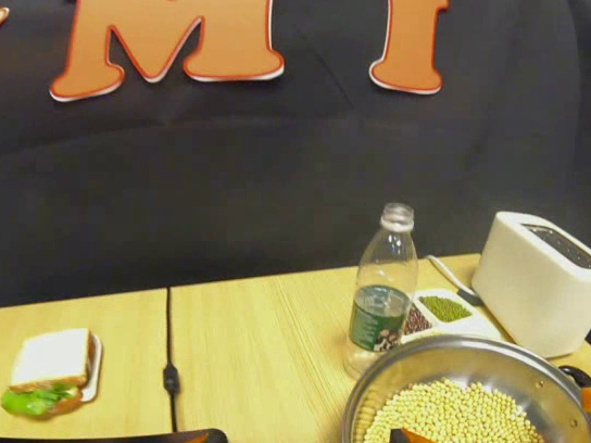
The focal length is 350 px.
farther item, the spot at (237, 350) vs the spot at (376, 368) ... The spot at (237, 350)
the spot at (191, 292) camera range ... 521 millimetres
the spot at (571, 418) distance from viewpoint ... 206 millimetres
